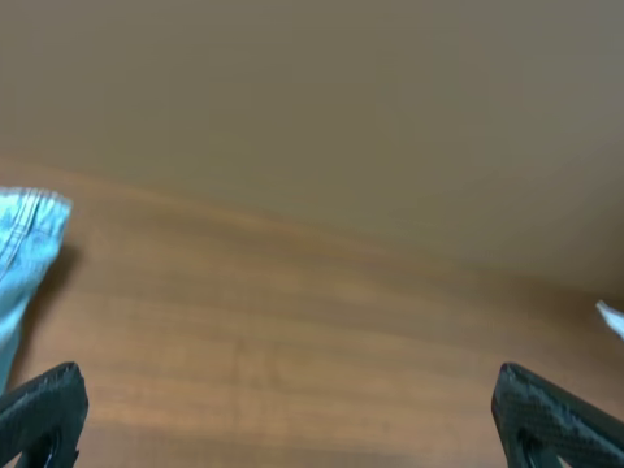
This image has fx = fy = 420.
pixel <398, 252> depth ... 0.70 m
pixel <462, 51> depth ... 0.57 m
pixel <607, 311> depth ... 0.79 m
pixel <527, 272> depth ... 0.81 m
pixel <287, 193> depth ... 0.63 m
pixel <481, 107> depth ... 0.62 m
